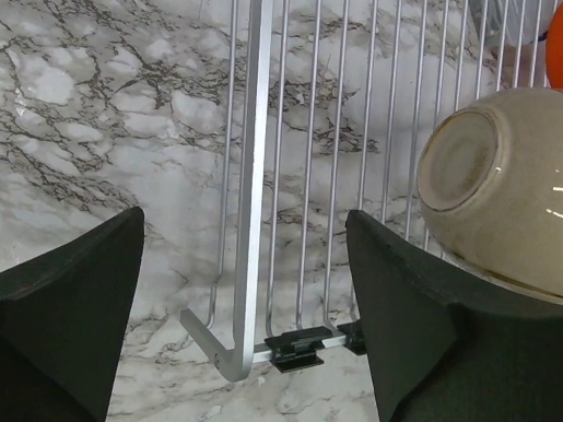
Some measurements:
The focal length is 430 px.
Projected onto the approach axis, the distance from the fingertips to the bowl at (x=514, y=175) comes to 4 cm.
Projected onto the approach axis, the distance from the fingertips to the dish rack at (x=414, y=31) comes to 25 cm.
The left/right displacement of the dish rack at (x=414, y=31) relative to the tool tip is 14 cm to the right.
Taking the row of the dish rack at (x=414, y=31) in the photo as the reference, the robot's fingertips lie below it.
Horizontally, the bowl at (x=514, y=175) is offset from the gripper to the right.
